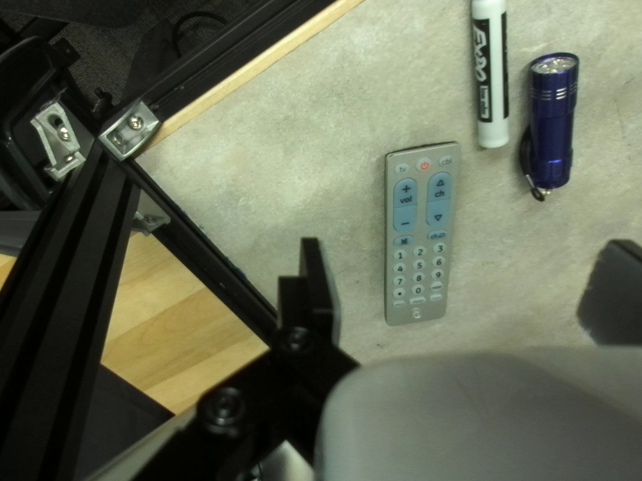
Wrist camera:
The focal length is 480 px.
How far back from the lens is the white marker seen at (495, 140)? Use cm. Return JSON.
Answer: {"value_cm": 30.4}
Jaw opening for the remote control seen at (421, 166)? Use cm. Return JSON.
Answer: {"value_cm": 4.8}
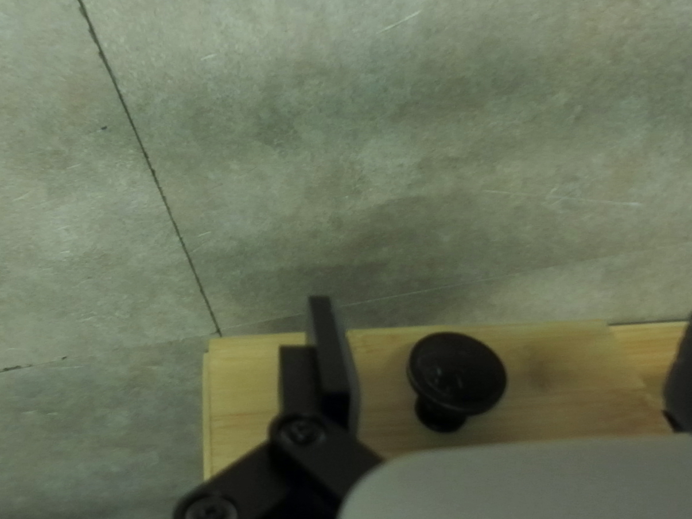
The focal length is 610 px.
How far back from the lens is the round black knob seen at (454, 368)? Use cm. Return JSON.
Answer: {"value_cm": 19.2}
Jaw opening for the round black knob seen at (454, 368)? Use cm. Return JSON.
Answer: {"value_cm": 3.0}
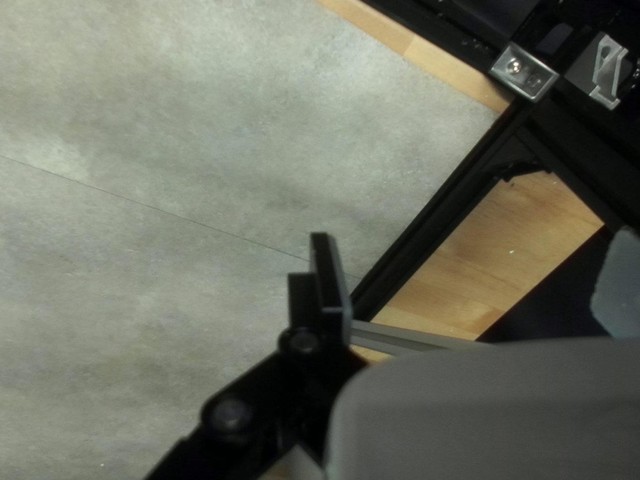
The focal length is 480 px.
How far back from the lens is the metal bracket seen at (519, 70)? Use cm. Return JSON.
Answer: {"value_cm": 29.2}
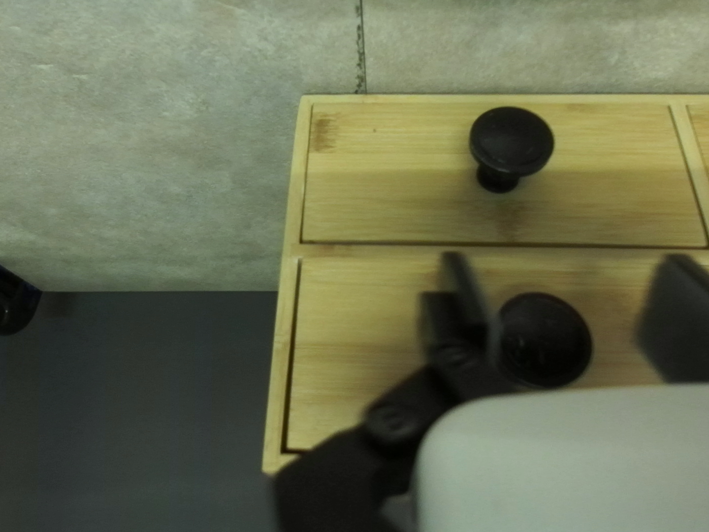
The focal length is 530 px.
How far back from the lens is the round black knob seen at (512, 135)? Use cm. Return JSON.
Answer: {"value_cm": 17.5}
